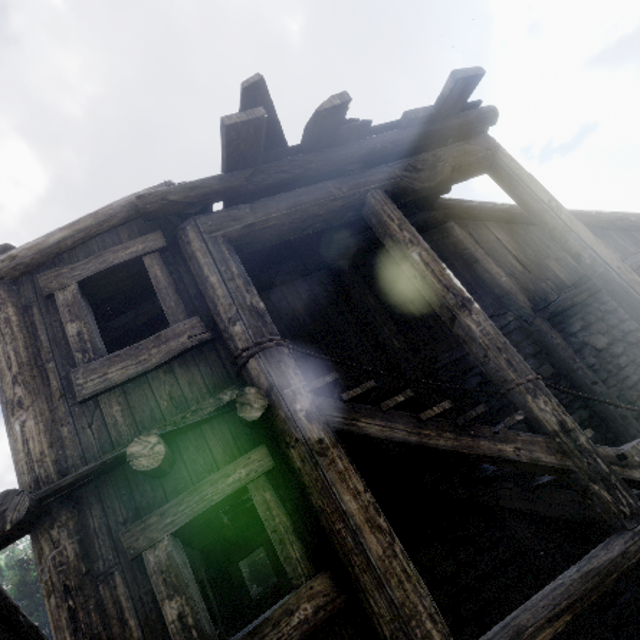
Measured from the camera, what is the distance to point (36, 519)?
13.0 feet

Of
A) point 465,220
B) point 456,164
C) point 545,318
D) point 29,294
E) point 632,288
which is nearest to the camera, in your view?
point 29,294

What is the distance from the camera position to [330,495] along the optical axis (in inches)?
159

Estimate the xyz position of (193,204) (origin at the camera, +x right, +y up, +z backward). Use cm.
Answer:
(-145, 134, -554)

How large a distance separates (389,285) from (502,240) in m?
2.64

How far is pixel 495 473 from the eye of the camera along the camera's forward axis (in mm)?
5525

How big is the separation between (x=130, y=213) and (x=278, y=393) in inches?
116

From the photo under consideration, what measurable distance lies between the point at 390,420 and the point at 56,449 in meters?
3.06

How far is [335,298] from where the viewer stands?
7743mm

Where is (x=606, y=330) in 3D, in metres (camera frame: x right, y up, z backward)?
(5.20, -0.17, -7.88)

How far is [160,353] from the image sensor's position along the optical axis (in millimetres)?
4851

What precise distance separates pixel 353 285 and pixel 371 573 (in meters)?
4.81

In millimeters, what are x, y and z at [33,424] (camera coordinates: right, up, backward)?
(-2550, -944, -4397)

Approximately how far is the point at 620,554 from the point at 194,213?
5611 mm

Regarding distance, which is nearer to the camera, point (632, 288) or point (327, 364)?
point (632, 288)

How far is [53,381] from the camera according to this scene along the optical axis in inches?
185

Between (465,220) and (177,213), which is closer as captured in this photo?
(177,213)

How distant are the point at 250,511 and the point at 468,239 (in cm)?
751

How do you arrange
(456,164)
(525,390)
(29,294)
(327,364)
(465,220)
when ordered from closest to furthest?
(525,390)
(29,294)
(456,164)
(327,364)
(465,220)

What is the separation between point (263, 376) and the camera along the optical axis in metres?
4.60

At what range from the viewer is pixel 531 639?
354 cm

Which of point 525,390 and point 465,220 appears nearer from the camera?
point 525,390

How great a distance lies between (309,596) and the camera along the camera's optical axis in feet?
12.4
